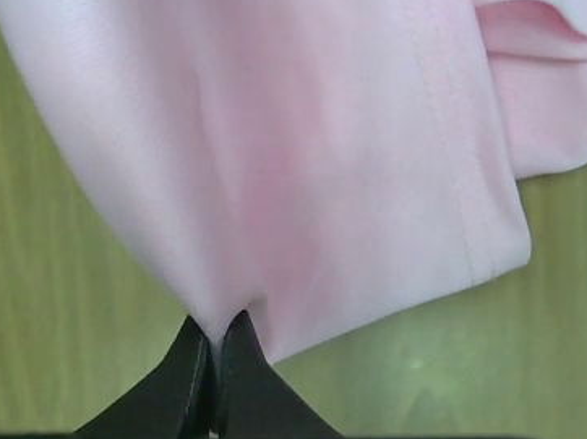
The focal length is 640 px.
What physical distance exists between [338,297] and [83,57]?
0.364 feet

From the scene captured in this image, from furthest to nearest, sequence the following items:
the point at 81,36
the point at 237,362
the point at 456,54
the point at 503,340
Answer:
the point at 503,340 → the point at 456,54 → the point at 81,36 → the point at 237,362

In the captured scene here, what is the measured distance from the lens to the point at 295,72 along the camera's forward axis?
194mm

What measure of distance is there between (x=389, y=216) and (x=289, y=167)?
0.116 feet

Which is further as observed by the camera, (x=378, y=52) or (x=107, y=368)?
(x=107, y=368)

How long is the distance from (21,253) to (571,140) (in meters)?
0.191

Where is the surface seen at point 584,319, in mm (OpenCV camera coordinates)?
(95, 33, 214)

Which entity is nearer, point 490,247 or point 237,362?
point 237,362

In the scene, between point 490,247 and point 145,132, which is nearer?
point 145,132

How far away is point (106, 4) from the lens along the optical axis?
0.129 meters

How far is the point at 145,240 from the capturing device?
0.436 ft

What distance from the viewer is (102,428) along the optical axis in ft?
0.261

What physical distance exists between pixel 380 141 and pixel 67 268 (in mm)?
121

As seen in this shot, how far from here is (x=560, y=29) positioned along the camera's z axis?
193 mm

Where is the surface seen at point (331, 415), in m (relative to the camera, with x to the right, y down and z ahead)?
(0.013, 0.070, 0.228)

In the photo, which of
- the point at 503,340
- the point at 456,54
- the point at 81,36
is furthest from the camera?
the point at 503,340

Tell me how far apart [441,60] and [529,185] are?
5.0 cm

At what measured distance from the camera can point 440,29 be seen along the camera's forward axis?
19.1cm

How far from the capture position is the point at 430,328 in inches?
8.62

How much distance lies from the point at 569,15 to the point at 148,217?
0.450 feet

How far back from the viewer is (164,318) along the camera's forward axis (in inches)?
8.95

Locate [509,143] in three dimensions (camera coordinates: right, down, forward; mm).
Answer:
(66, -23, 201)

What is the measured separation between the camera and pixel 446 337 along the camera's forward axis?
8.63 inches
